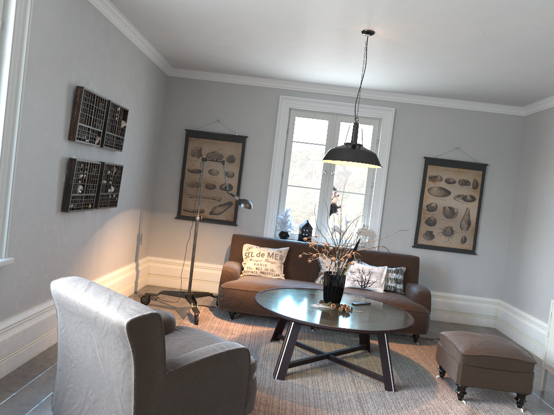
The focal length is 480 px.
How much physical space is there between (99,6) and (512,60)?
3.48 meters

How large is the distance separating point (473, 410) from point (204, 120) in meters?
4.33

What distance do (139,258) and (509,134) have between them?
4.78 meters

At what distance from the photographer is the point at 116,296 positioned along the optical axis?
2.26m

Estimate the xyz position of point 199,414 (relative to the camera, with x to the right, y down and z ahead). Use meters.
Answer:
(-0.38, 1.02, 2.32)

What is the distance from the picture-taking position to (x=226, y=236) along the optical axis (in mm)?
6069

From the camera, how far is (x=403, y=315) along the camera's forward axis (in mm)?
3906

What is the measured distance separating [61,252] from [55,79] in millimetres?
1315

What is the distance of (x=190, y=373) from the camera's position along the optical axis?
226 centimetres

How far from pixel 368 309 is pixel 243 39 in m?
2.68

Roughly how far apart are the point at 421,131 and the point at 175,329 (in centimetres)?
420

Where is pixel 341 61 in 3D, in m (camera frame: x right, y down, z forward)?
(0.64, -1.43, 4.82)

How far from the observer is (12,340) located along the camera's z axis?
3097 millimetres

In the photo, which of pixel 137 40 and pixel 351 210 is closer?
pixel 137 40

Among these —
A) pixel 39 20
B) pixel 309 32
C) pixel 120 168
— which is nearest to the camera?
pixel 39 20

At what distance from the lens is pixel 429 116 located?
5.95 meters

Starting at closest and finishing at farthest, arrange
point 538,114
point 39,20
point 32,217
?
point 39,20, point 32,217, point 538,114

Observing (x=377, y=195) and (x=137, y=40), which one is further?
(x=377, y=195)

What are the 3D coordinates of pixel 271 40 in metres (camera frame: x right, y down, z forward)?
(-0.05, -1.50, 4.38)

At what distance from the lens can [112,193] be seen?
447cm

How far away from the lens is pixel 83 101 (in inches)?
144

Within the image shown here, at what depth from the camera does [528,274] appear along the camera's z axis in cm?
538

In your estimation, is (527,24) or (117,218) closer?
(527,24)
